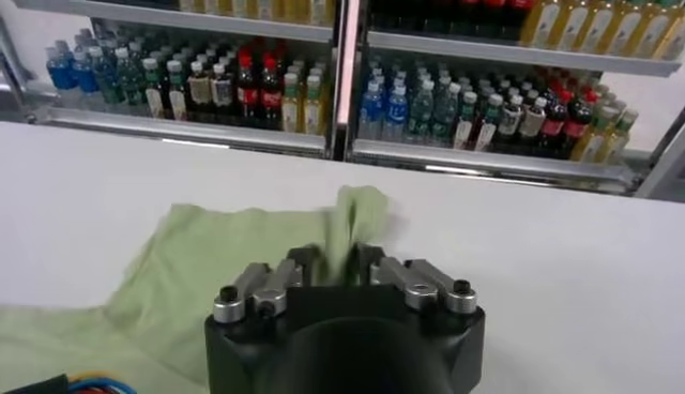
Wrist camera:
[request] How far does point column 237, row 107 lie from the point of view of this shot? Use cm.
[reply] 112.5 cm
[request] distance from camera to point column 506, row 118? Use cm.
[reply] 106.9 cm
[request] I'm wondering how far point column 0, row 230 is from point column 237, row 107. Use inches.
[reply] 28.7 in
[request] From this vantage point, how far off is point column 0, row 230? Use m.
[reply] 0.495 m
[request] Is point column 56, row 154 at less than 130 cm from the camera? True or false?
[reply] True
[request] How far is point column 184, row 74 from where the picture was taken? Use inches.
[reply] 43.4 in
